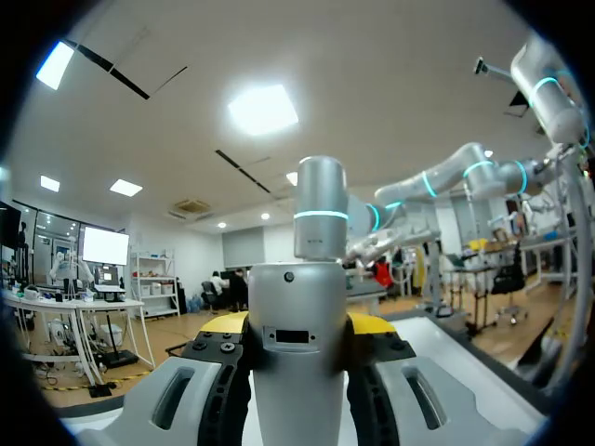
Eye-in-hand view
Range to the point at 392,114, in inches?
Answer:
It's about 77.3 in away.
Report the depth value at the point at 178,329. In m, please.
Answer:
That's 2.748 m.
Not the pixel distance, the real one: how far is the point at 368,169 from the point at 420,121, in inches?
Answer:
The distance is about 56.8 in.
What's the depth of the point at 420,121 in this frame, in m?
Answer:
Maybe 2.008 m.
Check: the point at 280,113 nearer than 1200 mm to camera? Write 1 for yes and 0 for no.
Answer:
0
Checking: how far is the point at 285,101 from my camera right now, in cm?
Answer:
The camera is 166.0 cm from the point at 285,101.
